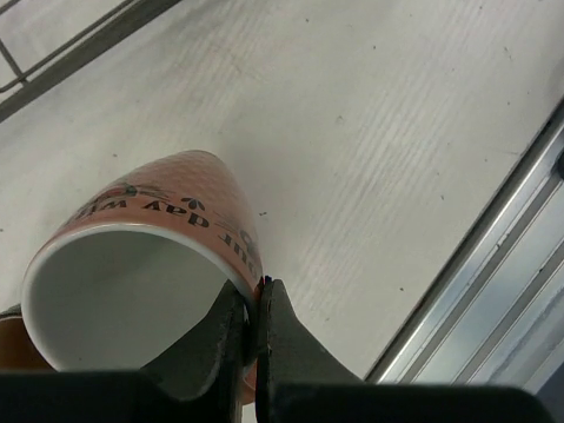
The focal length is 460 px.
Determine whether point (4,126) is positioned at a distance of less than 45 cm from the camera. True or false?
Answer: True
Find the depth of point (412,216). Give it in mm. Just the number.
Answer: 263
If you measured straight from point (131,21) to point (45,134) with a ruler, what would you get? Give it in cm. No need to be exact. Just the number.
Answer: 8
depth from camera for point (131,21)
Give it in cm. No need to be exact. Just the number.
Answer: 24
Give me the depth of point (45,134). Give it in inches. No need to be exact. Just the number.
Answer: 10
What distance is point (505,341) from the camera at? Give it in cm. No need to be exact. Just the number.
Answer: 28
